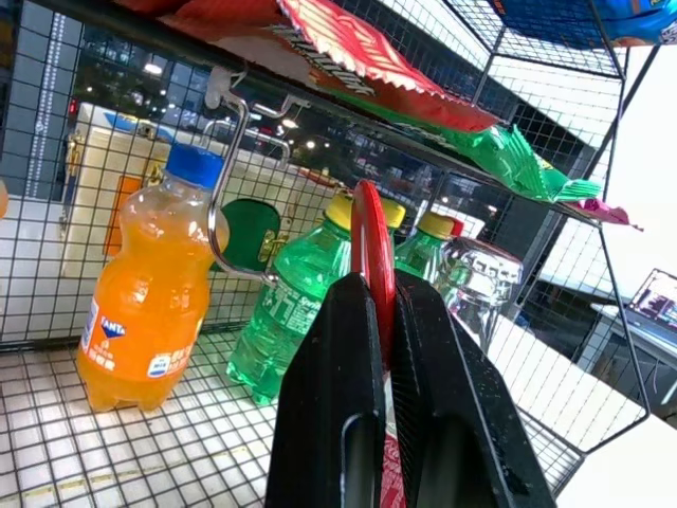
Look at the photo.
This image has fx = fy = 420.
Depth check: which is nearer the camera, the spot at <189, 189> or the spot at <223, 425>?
The spot at <189, 189>

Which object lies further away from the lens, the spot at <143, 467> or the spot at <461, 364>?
The spot at <143, 467>

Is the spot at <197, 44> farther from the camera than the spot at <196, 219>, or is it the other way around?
The spot at <196, 219>

